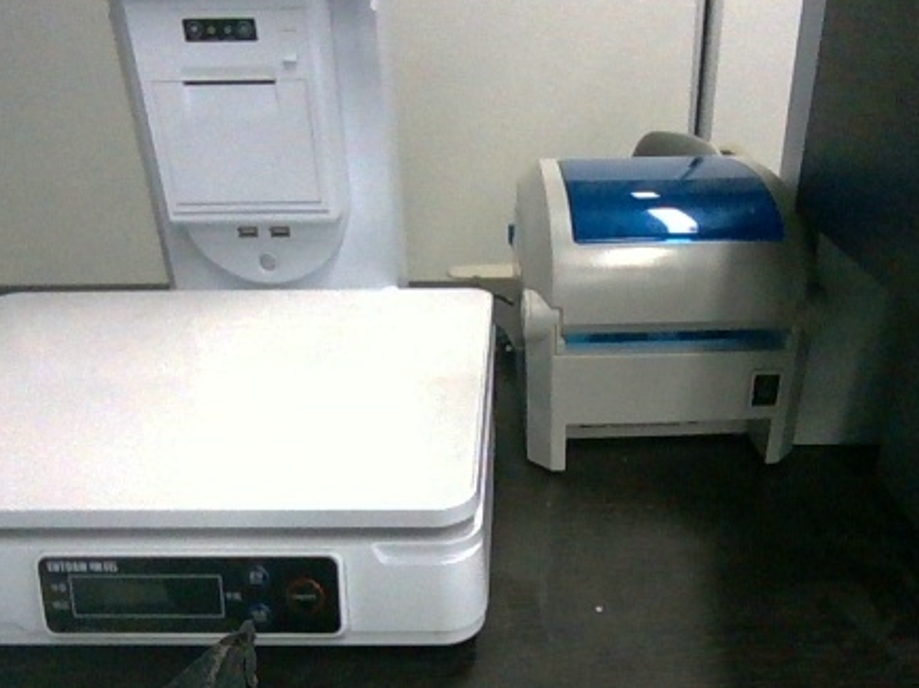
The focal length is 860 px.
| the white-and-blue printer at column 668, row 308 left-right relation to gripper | Right |
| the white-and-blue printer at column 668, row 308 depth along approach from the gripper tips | 15.9 in |
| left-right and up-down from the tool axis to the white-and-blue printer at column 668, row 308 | 2.9 in to the right and 4.1 in down |
